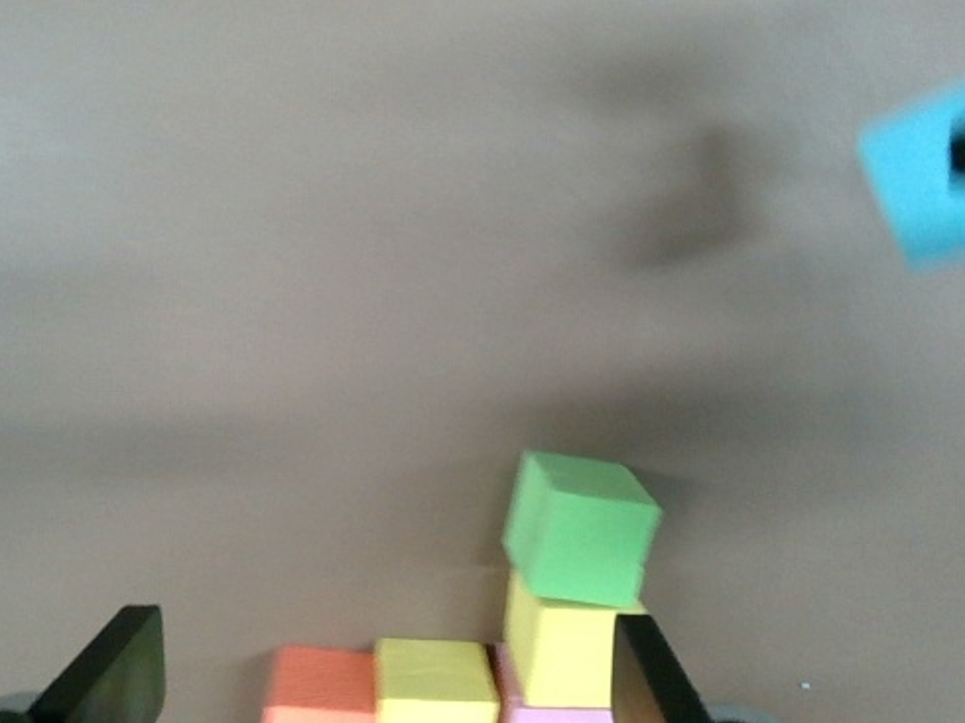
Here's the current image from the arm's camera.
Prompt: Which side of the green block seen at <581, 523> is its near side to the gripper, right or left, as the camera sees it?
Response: Left.

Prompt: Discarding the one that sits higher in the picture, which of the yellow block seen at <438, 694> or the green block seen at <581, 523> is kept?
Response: The yellow block.

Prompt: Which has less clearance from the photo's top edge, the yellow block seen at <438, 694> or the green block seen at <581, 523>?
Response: The green block.

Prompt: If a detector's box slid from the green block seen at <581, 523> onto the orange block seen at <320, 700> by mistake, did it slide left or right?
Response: Left.

